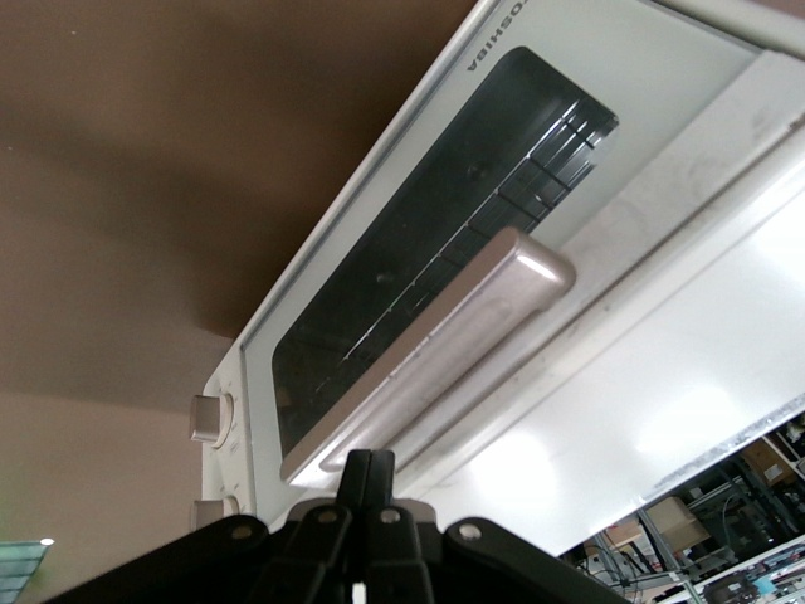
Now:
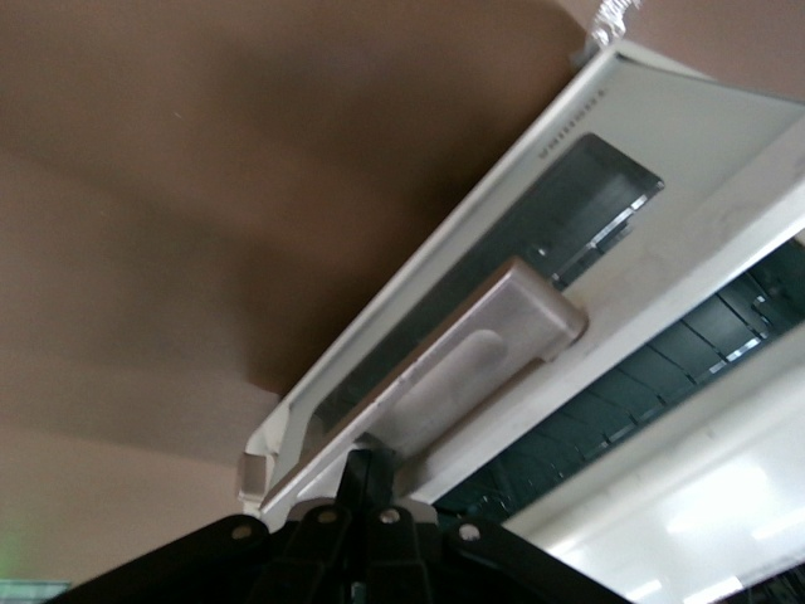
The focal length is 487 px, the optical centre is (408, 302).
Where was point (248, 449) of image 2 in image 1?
[204, 393]
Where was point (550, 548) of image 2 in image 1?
[466, 439]
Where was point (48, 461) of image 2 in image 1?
[2, 420]
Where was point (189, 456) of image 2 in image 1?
[149, 407]
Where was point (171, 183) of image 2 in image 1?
[78, 113]
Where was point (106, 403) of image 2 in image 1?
[52, 356]
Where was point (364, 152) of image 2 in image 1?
[282, 72]
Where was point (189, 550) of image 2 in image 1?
on the gripper
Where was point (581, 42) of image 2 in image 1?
out of view
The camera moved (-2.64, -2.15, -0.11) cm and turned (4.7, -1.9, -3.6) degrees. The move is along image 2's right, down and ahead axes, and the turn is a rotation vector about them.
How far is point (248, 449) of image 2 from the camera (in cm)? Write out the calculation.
Match in image 1: (204, 393)
Lens distortion: small
Corrected for the turn = (204, 393) rotated by (-4.7, 1.9, 3.6) degrees = (213, 421)
Shift in x = 213 - 248 = -35 px
Pixels from centre = 213 - 408 = -195 px
Depth = (focal length · move right - pixels from centre · move ahead) / shift = (487 · (-2.64) - (-195) · (-0.11)) / (-35) = (-1285.68 - 21.45) / (-35) = -1307.13 / (-35) = 37.3 cm
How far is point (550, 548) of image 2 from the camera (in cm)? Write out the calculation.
Match in image 1: (466, 439)
Lens distortion: small
Corrected for the turn = (466, 439) rotated by (-4.7, 1.9, 3.6) degrees = (474, 488)
Shift in x = 474 - 550 = -76 px
Pixels from centre = 474 - 408 = 66 px
Depth = (focal length · move right - pixels from centre · move ahead) / shift = (487 · (-2.64) - 66 · (-0.11)) / (-76) = (-1285.68 - (-7.26)) / (-76) = -1278.42 / (-76) = 16.8 cm
